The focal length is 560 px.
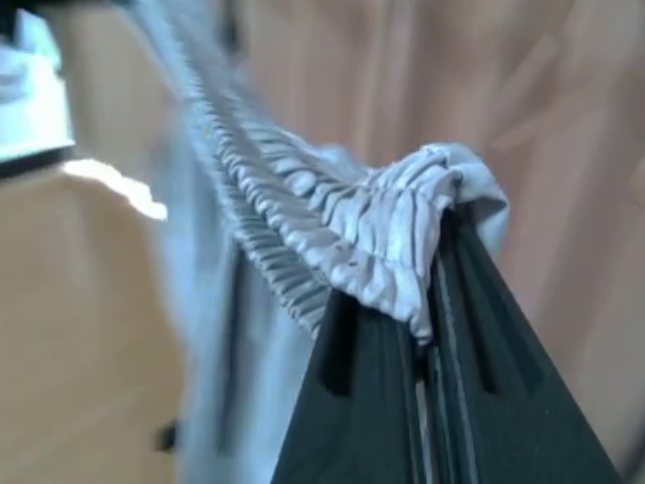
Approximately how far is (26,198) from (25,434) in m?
0.879

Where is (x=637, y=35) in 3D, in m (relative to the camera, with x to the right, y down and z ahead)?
(0.431, -0.282, 0.735)

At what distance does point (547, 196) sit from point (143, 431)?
0.908 metres

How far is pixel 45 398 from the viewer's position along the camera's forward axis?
4.083 ft

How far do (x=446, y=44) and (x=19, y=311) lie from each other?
118.1 cm

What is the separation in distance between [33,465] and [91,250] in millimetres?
634

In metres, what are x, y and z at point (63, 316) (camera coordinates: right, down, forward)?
(-0.618, 0.180, 1.405)

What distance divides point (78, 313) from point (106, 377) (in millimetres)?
225

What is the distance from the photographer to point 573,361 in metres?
1.021

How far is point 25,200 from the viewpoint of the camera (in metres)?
1.808

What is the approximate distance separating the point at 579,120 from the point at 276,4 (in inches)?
24.10

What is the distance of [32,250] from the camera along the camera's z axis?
1.612 m

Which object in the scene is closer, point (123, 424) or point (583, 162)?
point (583, 162)

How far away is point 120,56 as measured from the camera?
1.494 m

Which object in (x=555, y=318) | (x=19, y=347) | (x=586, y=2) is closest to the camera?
(x=586, y=2)

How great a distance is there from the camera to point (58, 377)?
1.284 metres

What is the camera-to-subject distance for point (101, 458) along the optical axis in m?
1.128

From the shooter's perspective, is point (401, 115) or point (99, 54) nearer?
point (401, 115)

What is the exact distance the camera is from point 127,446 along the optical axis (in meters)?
1.149

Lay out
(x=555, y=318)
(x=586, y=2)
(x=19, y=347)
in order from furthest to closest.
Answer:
(x=19, y=347) > (x=555, y=318) > (x=586, y=2)

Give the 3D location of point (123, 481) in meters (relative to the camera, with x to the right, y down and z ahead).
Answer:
(-0.372, 0.453, 1.092)

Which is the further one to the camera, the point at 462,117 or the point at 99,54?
the point at 99,54

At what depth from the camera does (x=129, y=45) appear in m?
1.472
